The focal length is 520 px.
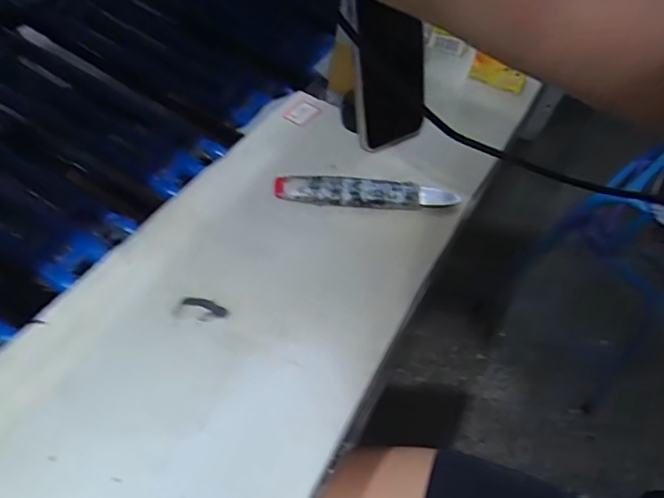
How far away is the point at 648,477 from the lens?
1.122 meters

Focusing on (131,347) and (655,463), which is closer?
(131,347)

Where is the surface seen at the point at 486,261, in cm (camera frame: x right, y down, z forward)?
(37.0, 3.0, 123.5)

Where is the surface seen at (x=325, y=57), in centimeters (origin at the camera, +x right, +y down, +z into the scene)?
(-0.8, -21.8, 58.9)

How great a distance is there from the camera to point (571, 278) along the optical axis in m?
1.230

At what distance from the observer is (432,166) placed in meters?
0.513

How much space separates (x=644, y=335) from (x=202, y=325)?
1.317m

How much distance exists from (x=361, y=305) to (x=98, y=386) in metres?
0.197

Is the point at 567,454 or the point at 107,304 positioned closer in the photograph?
the point at 107,304

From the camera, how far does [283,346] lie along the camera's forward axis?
0.379 metres

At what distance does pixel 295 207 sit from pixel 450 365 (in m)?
0.858

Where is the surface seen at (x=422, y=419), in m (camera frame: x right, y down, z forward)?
(0.195, 0.368, 1.112)

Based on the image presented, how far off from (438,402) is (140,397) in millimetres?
910

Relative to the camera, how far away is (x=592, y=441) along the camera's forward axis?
111.6cm

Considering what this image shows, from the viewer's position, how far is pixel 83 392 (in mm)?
337

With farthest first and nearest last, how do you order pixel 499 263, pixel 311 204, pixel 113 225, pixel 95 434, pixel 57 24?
pixel 499 263 → pixel 57 24 → pixel 113 225 → pixel 311 204 → pixel 95 434

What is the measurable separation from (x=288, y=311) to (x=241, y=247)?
7.0 centimetres

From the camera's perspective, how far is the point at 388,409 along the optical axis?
3.637ft

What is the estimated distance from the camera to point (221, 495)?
0.321 meters

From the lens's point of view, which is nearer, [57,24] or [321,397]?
[321,397]

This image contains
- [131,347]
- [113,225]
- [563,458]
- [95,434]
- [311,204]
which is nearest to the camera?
[95,434]

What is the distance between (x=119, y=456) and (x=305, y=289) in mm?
172

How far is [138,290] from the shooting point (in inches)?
15.20
